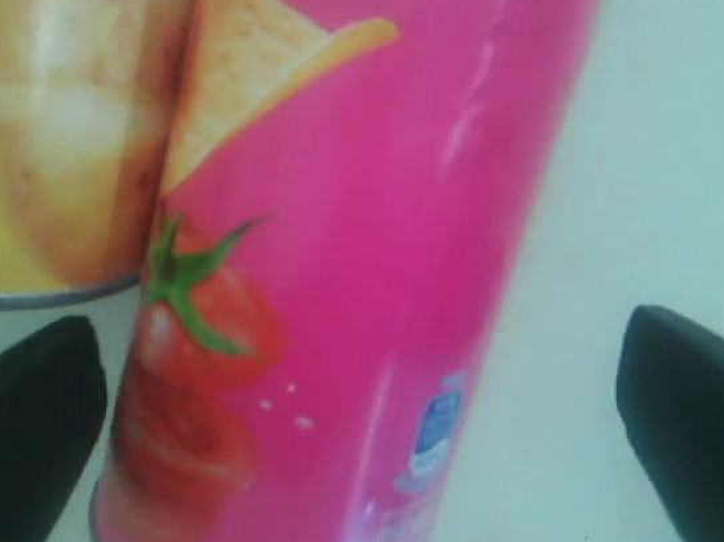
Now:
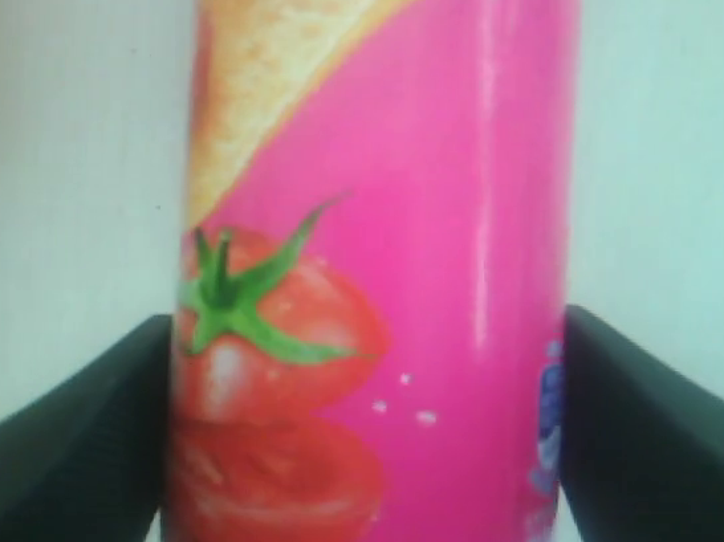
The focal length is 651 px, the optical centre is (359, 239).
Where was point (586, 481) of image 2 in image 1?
moved
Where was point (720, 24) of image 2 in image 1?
out of view
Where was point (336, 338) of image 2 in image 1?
moved
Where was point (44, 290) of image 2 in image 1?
hidden
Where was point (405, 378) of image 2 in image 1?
moved
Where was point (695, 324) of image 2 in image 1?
out of view
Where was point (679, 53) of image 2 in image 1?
out of view
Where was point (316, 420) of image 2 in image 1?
moved
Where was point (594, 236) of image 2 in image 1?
out of view
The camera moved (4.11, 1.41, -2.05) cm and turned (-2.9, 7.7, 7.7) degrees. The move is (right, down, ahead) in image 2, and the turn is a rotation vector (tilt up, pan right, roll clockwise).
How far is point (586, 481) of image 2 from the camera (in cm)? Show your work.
Match in image 1: it moved, so can't triangulate
Estimated depth ~ 10.7 cm
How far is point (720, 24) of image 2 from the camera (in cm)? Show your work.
Match in image 1: out of view, so can't triangulate
Estimated depth ~ 18.9 cm
